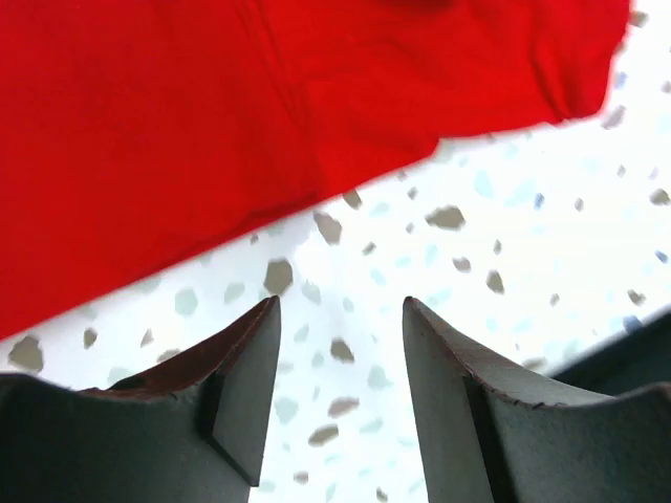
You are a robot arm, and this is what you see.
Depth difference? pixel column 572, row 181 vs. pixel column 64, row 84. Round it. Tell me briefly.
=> By about 9 cm.
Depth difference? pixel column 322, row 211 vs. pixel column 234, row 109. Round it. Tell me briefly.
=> By about 3 cm.
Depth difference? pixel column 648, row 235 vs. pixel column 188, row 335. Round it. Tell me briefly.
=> By about 7 cm.
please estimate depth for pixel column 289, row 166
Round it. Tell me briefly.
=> Approximately 20 cm.
